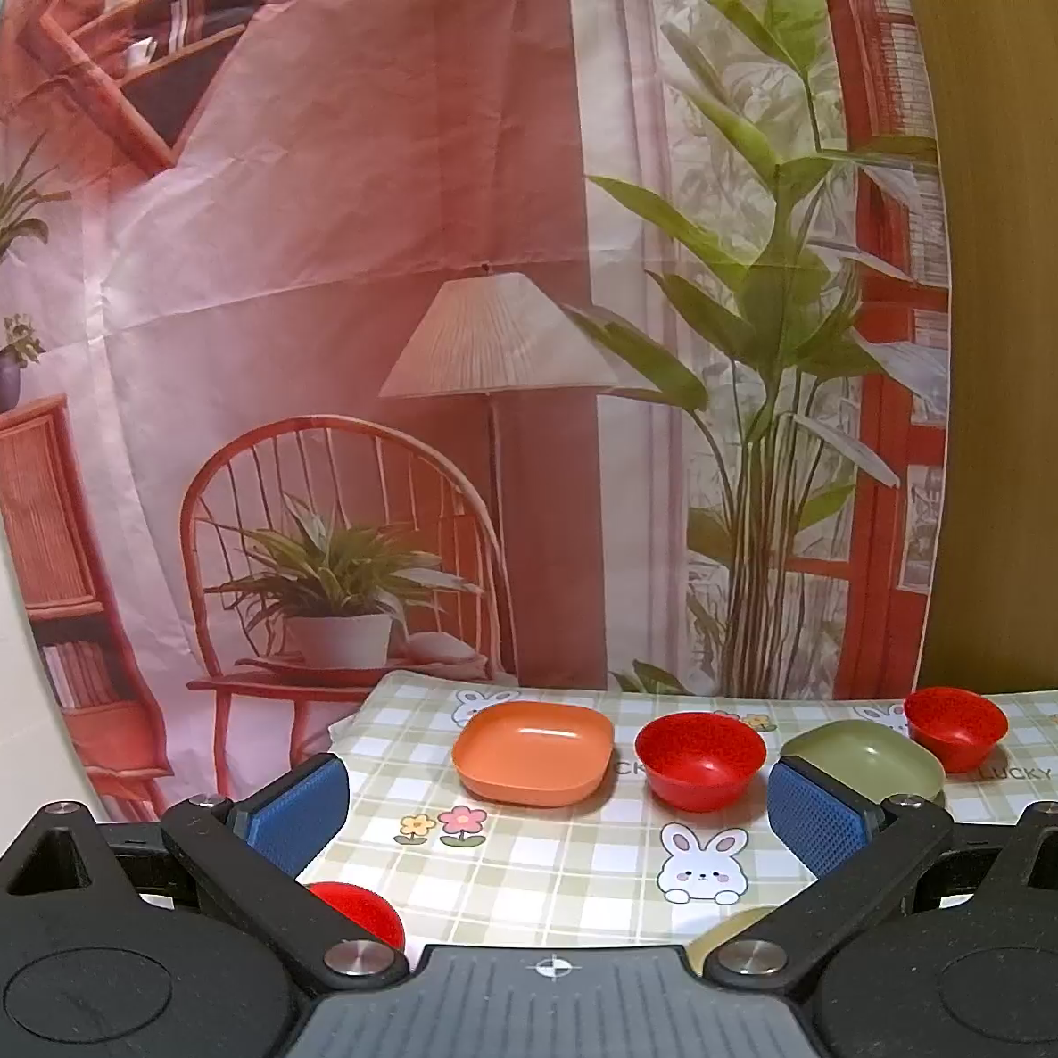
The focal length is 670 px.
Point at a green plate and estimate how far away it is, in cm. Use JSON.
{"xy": [862, 755], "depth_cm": 60.0}
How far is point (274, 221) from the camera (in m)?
0.548
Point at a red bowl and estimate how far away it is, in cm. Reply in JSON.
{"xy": [703, 758], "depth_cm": 61.0}
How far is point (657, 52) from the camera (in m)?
0.464
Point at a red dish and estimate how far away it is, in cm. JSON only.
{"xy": [356, 904], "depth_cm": 40.9}
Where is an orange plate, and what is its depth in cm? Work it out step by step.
Location: (524, 750)
Opposite edges: (454, 745), (607, 761)
Size in pixels = √((607 − 454)² + (761 − 745)²) = 154 px
True size ≈ 14.7 cm
Distance = focal length × true size ÷ size in pixels = 670 × 14.7 ÷ 154 = 64.0 cm
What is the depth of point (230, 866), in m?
0.074
